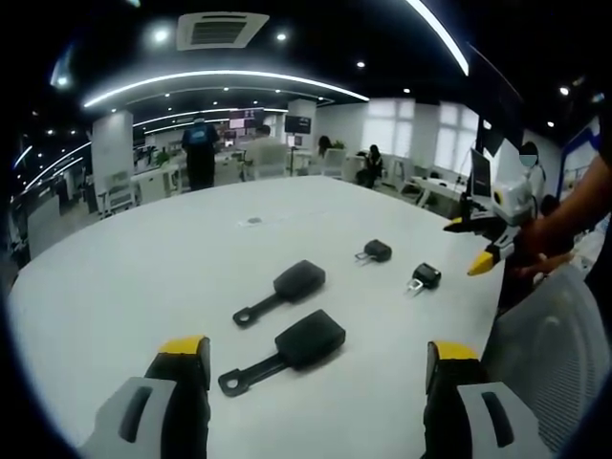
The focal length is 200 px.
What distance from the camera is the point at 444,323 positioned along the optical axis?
0.854ft

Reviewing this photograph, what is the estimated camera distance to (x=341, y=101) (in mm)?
5082

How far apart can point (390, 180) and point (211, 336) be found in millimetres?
4429

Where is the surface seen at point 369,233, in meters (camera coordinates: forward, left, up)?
(0.556, -0.156, 0.036)

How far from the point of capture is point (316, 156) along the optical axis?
4.781m

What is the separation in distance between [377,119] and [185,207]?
5.568m

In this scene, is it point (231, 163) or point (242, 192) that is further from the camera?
point (231, 163)

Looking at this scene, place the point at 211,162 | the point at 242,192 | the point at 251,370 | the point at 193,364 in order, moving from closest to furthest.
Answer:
the point at 193,364, the point at 251,370, the point at 242,192, the point at 211,162

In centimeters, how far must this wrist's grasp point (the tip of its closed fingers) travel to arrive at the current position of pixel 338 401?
11.8

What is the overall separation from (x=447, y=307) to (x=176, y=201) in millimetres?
1065

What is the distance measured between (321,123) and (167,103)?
493.8 centimetres

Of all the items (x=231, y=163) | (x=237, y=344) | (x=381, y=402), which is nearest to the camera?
(x=381, y=402)

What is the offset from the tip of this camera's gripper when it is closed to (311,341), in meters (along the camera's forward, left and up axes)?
(0.093, 0.006, -0.047)

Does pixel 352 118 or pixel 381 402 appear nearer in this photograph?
pixel 381 402

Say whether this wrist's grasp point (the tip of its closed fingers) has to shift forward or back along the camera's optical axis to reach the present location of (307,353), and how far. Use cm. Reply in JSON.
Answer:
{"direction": "forward", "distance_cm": 8.3}

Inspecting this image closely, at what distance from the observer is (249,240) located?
0.476m

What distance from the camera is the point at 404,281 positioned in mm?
362

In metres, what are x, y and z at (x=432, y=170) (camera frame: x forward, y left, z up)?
(3.792, -2.681, 1.714)

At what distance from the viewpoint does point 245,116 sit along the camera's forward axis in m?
3.751

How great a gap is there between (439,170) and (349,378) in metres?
4.790

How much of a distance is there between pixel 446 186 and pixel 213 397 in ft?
8.079

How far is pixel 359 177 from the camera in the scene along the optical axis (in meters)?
4.346

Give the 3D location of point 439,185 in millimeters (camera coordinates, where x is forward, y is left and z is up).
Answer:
(1902, -1413, 683)

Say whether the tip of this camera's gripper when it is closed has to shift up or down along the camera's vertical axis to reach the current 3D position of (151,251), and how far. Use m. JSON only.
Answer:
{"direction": "up", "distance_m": 0.045}

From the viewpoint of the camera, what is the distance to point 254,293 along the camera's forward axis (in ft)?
1.027

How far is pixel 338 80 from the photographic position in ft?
13.246

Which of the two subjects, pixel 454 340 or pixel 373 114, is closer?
pixel 454 340
